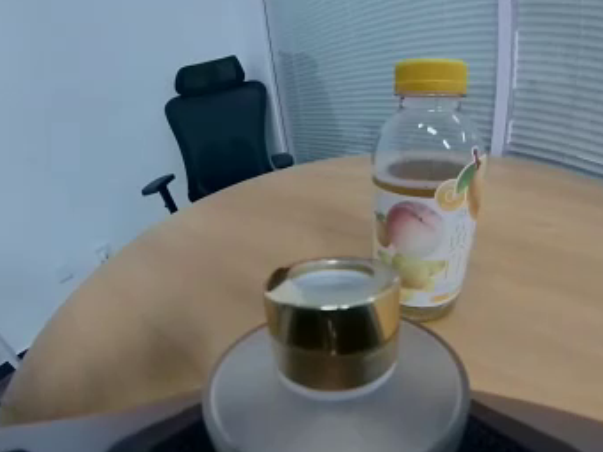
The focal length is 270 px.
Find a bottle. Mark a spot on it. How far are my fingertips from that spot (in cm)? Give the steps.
Where the fingertips would meet: at (322, 380), depth ≈ 10.7 cm
Bottle: at (431, 163), depth ≈ 13.4 cm
Ahead = object depth - fingertip depth = 13.4 - 10.7 = 2.7 cm
Right of the fingertips ≈ 5.7 cm
Down from the fingertips ≈ -10.2 cm
Distance = √(ahead² + right² + down²) = √(2.7² + 5.7² + (-10.2)²) = 12.0 cm
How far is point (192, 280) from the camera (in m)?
0.269
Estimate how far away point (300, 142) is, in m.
1.289
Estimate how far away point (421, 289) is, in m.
0.173
